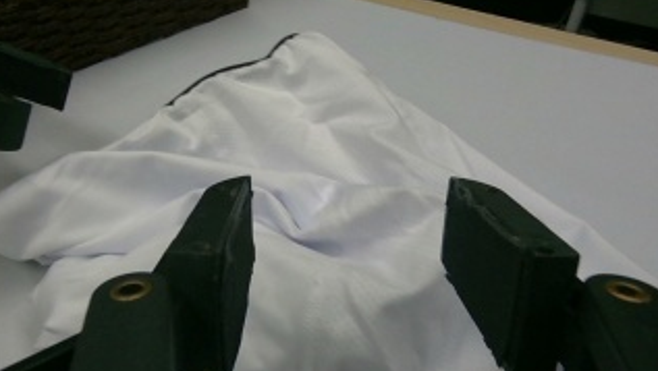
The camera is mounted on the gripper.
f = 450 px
<question>So is the white cloth near column 287, row 144 further from the camera than 30cm, would you say?
(A) Yes
(B) No</question>
<answer>(B)</answer>
<question>Need depth of the spot at pixel column 212, row 160 from the camera.
(A) 22cm
(B) 46cm</question>
<answer>(A)</answer>
<question>Is the spot at pixel column 432, row 336 at less than 40cm from the camera?
(A) Yes
(B) No</question>
<answer>(A)</answer>
<question>depth of the spot at pixel column 584, row 1
(A) 35cm
(B) 71cm
(C) 145cm
(D) 17cm</question>
<answer>(C)</answer>
<question>The white cloth near column 287, row 144 from the spot at pixel column 432, row 336, distance?
(A) 3cm
(B) 12cm
(C) 6cm</question>
<answer>(B)</answer>
<question>Give me the depth of the spot at pixel column 588, row 311.
(A) 7cm
(B) 3cm</question>
<answer>(A)</answer>
